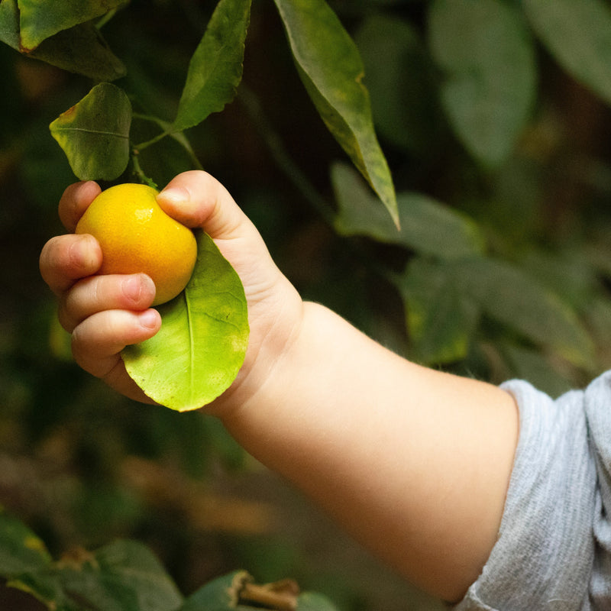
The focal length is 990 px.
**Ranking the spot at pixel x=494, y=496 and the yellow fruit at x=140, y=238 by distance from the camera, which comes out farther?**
The spot at pixel x=494, y=496.

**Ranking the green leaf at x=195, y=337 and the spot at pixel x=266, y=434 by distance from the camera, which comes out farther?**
The spot at pixel x=266, y=434.

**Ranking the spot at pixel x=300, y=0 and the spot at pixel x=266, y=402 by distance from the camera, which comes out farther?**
The spot at pixel x=266, y=402.

